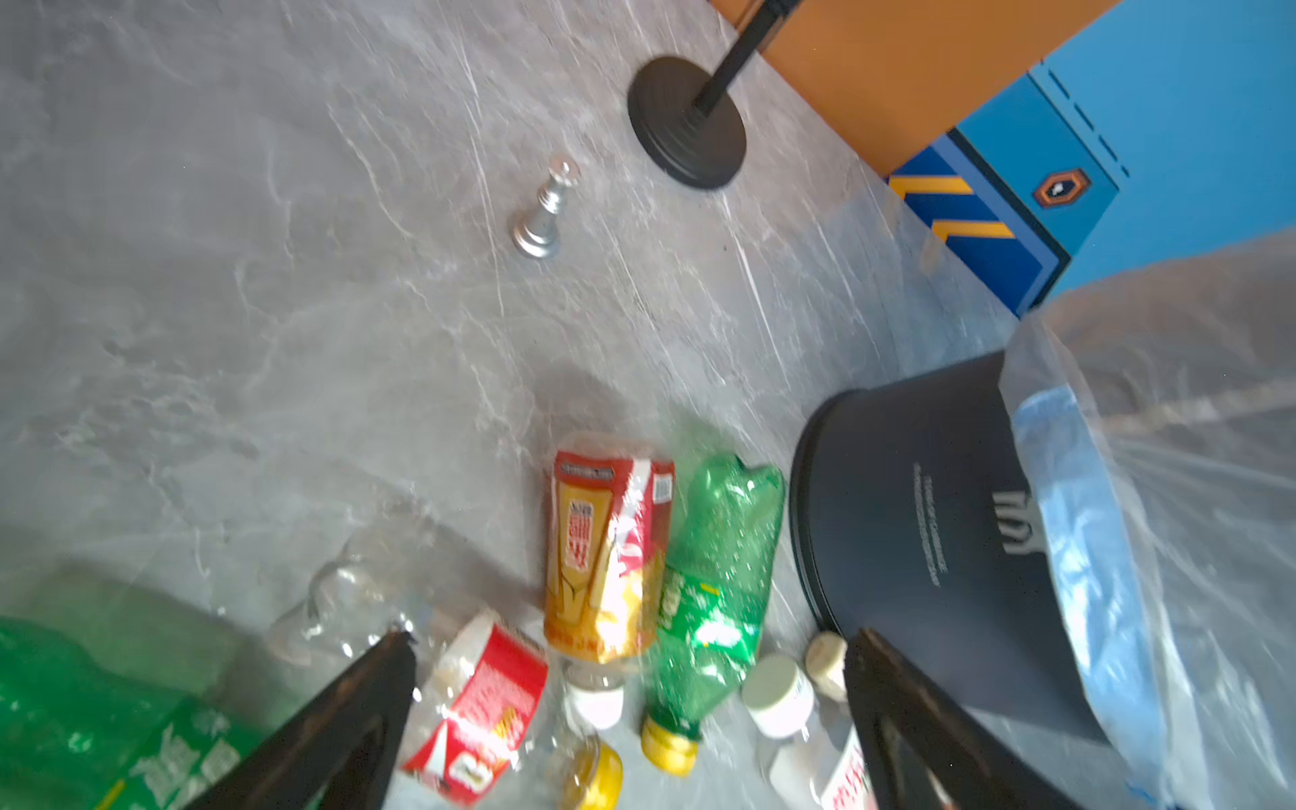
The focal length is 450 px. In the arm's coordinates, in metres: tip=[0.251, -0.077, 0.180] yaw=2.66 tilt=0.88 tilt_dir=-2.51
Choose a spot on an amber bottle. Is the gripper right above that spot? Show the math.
Amber bottle: pixel (607, 553)
Going straight down, the gripper lands at: (472, 594)
Gap right in the picture ≈ 0.049 m
Gap up in the picture ≈ 0.019 m
Picture right, in the arm's axes = (cos(yaw), sin(yaw)) = (cos(2.66), sin(2.66)) = (-0.886, 0.463)
Picture up, in the arm's axes = (-sin(yaw), cos(yaw)) = (-0.463, -0.886)
Move = gap right × picture right + gap up × picture up = 0.049 × (-0.886, 0.463) + 0.019 × (-0.463, -0.886) = (-0.052, 0.006) m
New position = tip + move = (0.251, -0.077) + (-0.052, 0.006) = (0.199, -0.071) m
Distance to move = √((-0.052)² + 0.006²) = 0.052 m
Lined up (within 0.02 m)? 0.052 ≥ 0.02, so no
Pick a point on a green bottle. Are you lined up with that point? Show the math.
Green bottle: pixel (715, 583)
Going straight down, the gripper lands at: (472, 594)
Gap right in the picture ≈ 0.114 m
Gap up in the picture ≈ 0.004 m
Picture right, in the arm's axes = (cos(yaw), sin(yaw)) = (cos(2.66), sin(2.66)) = (-0.886, 0.463)
Picture up, in the arm's axes = (-sin(yaw), cos(yaw)) = (-0.463, -0.886)
Move = gap right × picture right + gap up × picture up = 0.114 × (-0.886, 0.463) + 0.004 × (-0.463, -0.886) = (-0.103, 0.049) m
New position = tip + move = (0.251, -0.077) + (-0.103, 0.049) = (0.148, -0.028) m
Distance to move = √((-0.103)² + 0.049²) = 0.114 m
Lined up (within 0.02 m)? 0.114 ≥ 0.02, so no
